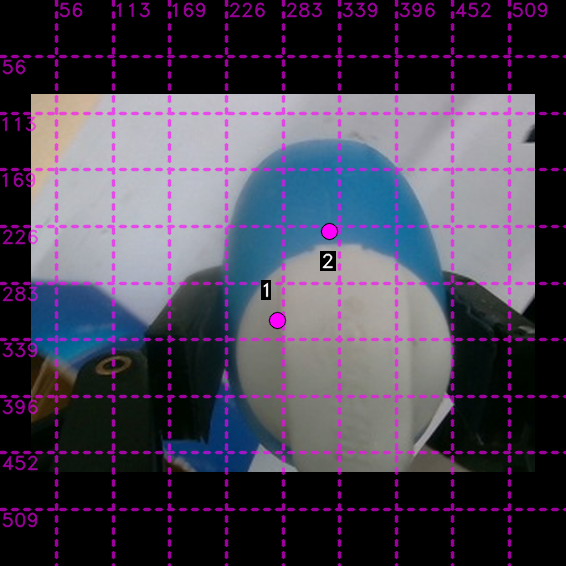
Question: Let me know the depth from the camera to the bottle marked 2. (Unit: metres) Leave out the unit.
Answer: 0.075

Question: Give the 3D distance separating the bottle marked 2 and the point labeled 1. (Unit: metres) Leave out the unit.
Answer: 0.022

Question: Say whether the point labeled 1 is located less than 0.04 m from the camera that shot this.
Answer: Nope

